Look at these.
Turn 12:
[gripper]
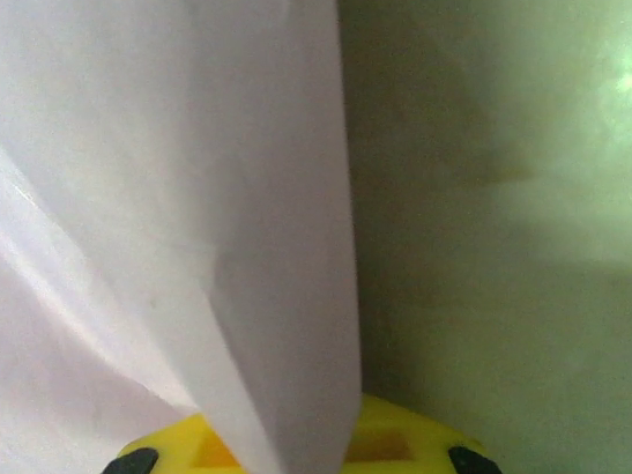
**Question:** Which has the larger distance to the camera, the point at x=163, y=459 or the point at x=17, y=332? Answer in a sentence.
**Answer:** Between the point at x=17, y=332 and the point at x=163, y=459, the one that lies farther from the camera is the point at x=17, y=332.

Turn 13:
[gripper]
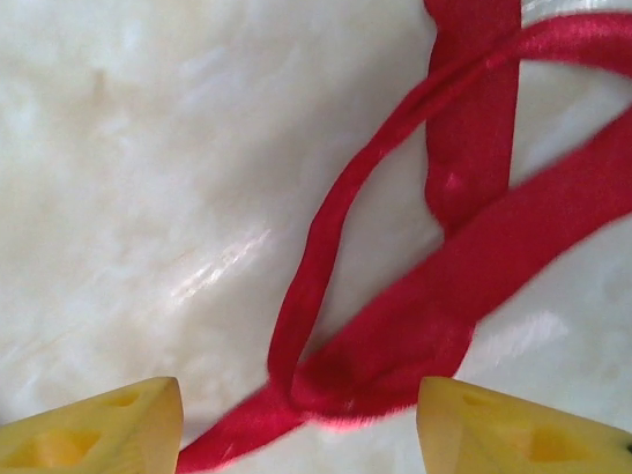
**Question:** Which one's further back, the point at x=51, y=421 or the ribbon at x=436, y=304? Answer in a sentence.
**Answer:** In this photo, of the point at x=51, y=421 and the ribbon at x=436, y=304, the more distant one is the ribbon at x=436, y=304.

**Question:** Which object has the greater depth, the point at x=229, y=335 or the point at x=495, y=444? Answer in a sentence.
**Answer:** When the point at x=229, y=335 and the point at x=495, y=444 are compared by camera distance, the farther is the point at x=229, y=335.

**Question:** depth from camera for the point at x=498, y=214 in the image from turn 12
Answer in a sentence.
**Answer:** The point at x=498, y=214 in the image from turn 12 appears at a camera distance of 0.062 metres.

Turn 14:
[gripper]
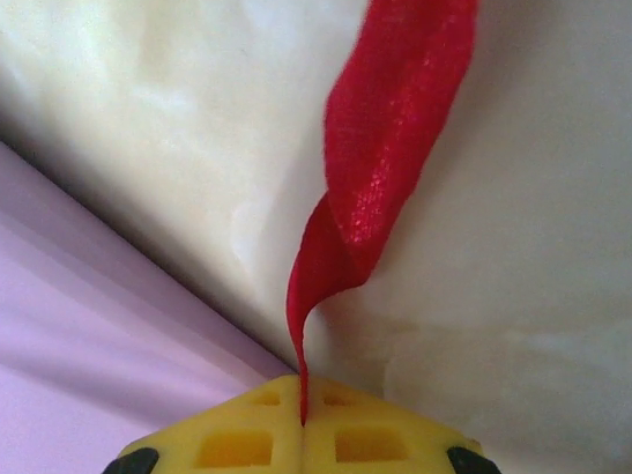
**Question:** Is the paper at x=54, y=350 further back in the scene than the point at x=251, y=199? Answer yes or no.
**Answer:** Yes.

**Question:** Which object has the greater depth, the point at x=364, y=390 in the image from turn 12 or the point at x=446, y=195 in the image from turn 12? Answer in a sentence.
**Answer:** For the point at x=364, y=390 in the image from turn 12 versus the point at x=446, y=195 in the image from turn 12, the deeper object is the point at x=364, y=390 in the image from turn 12.

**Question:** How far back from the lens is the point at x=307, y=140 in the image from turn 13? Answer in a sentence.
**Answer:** From where the picture was taken, the point at x=307, y=140 in the image from turn 13 is about 0.115 metres away.

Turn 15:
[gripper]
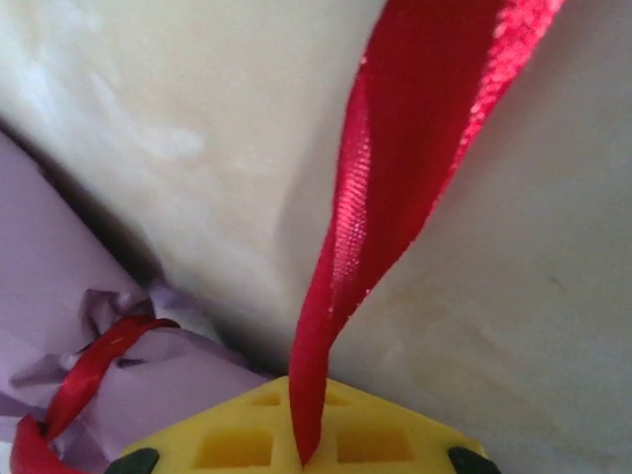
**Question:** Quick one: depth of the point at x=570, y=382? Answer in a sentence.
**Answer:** Relative to the camera, the point at x=570, y=382 sits at a depth of 0.065 metres.

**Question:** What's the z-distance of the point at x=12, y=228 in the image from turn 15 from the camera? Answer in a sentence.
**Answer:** Seen from the camera, the point at x=12, y=228 in the image from turn 15 lies at a depth of 0.114 metres.

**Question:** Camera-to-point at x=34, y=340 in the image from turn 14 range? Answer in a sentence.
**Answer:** Measured from the camera, the point at x=34, y=340 in the image from turn 14 is 0.118 metres away.

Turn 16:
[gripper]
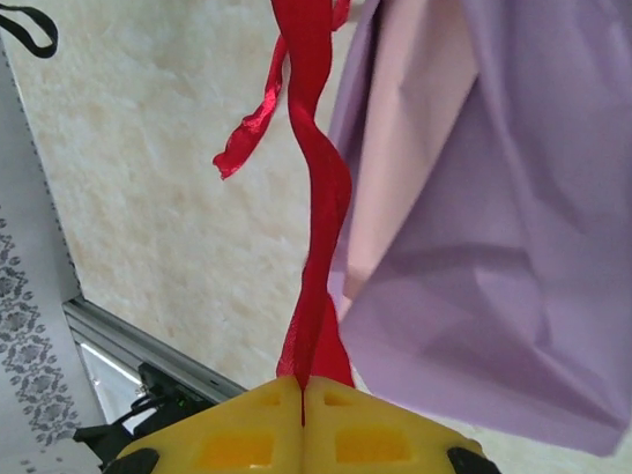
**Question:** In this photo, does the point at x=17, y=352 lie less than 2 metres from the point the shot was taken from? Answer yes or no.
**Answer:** Yes.

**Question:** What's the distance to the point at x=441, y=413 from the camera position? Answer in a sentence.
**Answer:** From the lens, the point at x=441, y=413 is about 0.202 metres away.

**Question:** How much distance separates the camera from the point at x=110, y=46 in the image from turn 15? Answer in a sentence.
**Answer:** Along the camera's viewing axis, the point at x=110, y=46 in the image from turn 15 is 0.071 metres out.

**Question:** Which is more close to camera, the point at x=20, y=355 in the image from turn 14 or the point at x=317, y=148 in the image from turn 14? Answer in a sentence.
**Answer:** In the comparison between the point at x=20, y=355 in the image from turn 14 and the point at x=317, y=148 in the image from turn 14, the closer to the camera is the point at x=317, y=148 in the image from turn 14.

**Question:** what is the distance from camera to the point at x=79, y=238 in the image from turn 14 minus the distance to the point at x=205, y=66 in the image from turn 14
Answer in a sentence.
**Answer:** The depth of the point at x=79, y=238 in the image from turn 14 exceeds that of the point at x=205, y=66 in the image from turn 14 by 0.028 metres.

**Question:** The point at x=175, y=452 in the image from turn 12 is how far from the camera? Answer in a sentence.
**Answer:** From the look of it, the point at x=175, y=452 in the image from turn 12 is 0.062 metres from the camera.

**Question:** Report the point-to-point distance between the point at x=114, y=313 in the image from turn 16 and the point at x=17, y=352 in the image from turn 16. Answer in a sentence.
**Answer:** The segment joining the point at x=114, y=313 in the image from turn 16 and the point at x=17, y=352 in the image from turn 16 has a length of 0.213 metres.

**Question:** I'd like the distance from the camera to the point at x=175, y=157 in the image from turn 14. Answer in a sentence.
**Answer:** The range from the camera to the point at x=175, y=157 in the image from turn 14 is 0.084 metres.

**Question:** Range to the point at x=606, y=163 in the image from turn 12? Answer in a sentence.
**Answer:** From where the picture was taken, the point at x=606, y=163 in the image from turn 12 is about 0.050 metres away.

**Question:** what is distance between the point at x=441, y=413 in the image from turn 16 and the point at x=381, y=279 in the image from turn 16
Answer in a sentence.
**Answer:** The distance of the point at x=441, y=413 in the image from turn 16 from the point at x=381, y=279 in the image from turn 16 is about 0.065 metres.

